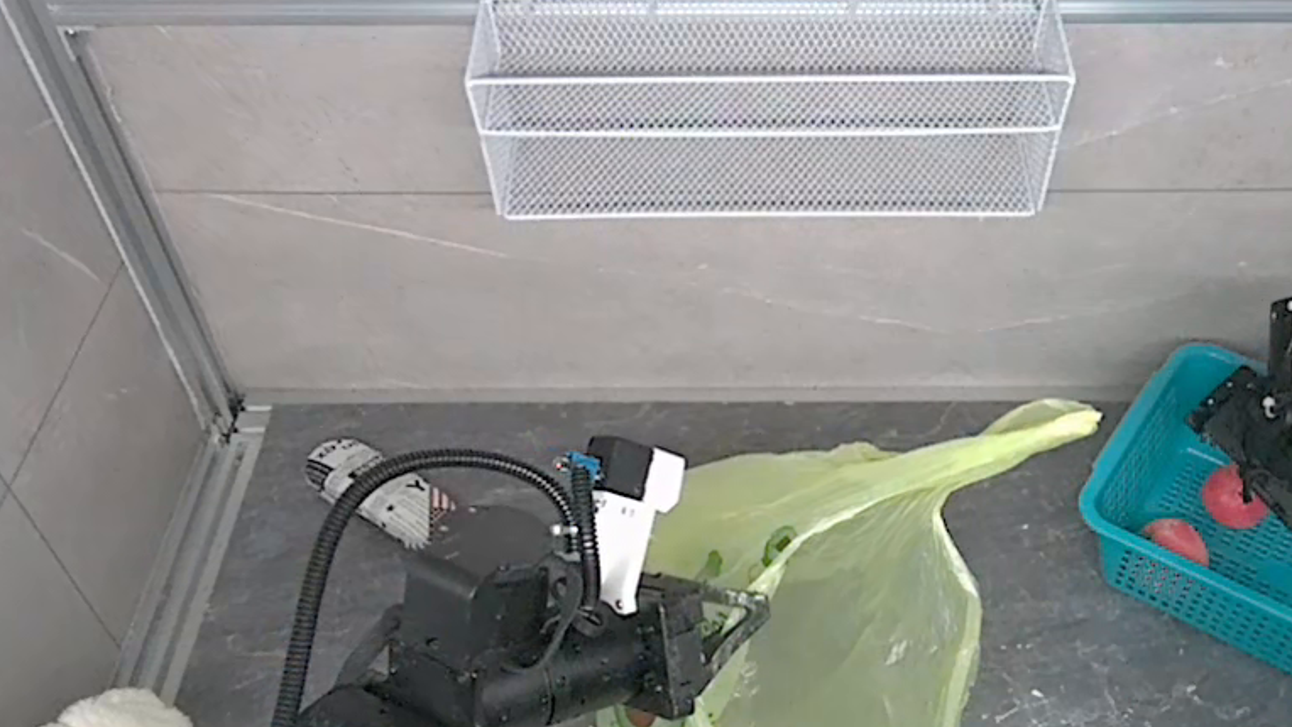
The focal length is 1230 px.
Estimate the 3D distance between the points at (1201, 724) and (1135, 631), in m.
0.095
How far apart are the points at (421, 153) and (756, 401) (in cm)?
38.9
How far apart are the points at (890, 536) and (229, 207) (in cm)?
67.4
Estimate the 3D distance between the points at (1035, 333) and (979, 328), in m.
0.057
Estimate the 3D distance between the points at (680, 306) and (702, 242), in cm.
8.0
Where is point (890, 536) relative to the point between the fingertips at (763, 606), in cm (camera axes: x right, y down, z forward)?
9.0, -3.7, 12.7
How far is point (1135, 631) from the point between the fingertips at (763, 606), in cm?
46.9
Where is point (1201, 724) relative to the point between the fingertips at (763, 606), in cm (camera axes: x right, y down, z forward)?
36.2, 12.0, 28.2
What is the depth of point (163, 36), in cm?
97.7
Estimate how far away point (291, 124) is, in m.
1.031
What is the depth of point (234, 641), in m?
1.066
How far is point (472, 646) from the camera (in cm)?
56.3
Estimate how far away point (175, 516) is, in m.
1.215
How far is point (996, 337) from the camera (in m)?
1.215
